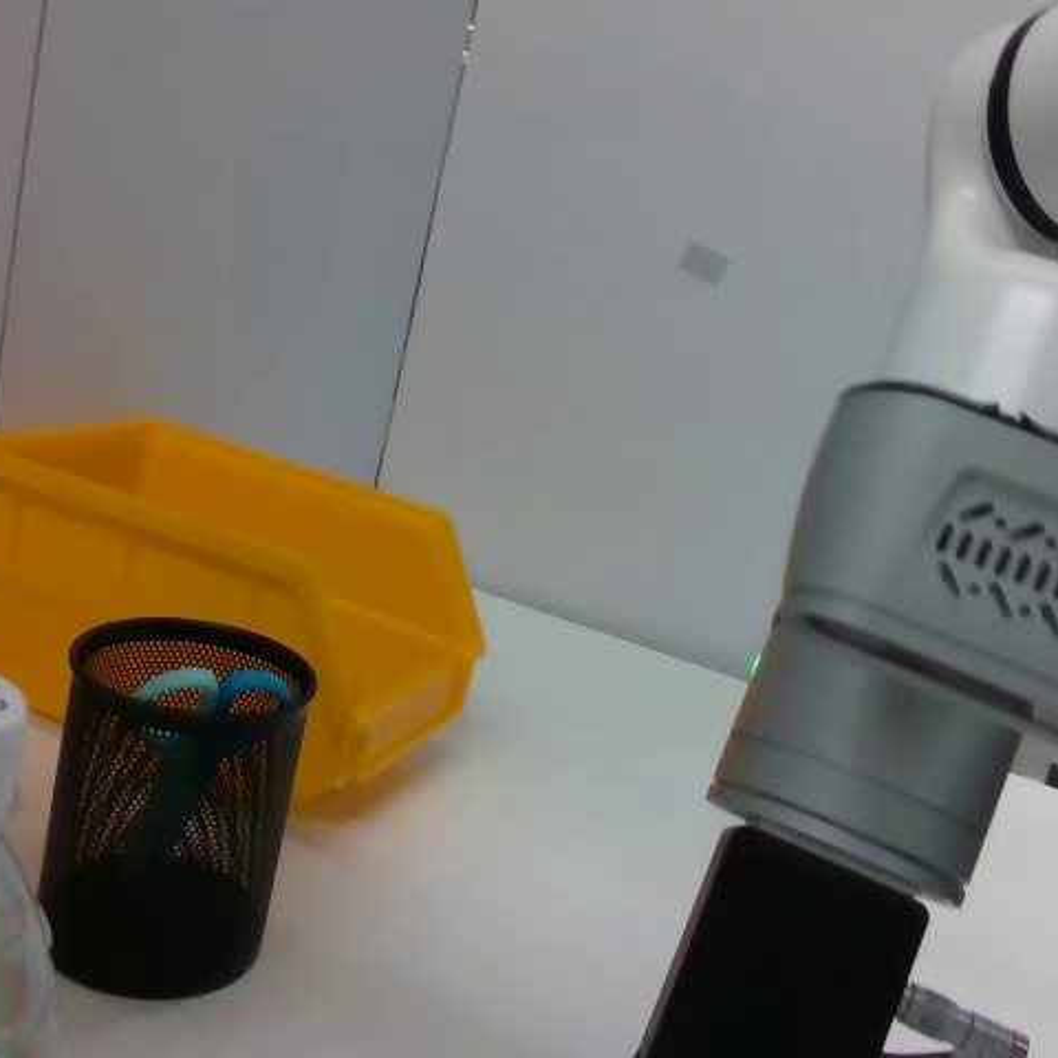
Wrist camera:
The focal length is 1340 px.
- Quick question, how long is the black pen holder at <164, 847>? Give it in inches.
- 5.1 in.
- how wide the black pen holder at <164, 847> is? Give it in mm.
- 76 mm.
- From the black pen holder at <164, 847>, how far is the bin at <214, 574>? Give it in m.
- 0.150 m.
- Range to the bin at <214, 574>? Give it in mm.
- 559 mm.
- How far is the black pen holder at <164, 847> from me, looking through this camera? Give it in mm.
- 436 mm.
